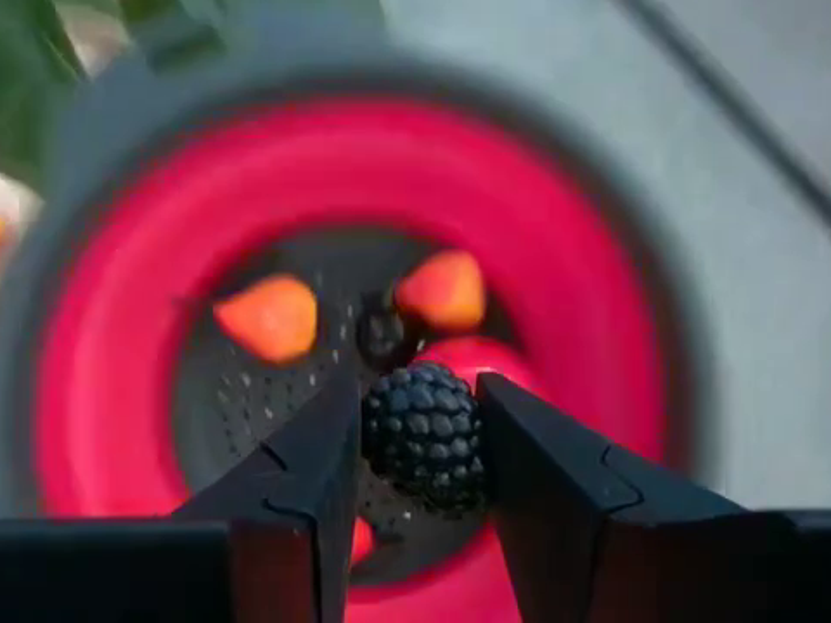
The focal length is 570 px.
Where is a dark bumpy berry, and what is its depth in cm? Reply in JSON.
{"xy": [423, 423], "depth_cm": 9.3}
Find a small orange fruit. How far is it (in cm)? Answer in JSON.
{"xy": [265, 317], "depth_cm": 20.0}
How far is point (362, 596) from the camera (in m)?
0.193
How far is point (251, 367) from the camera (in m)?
0.218
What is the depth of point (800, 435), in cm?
39.9
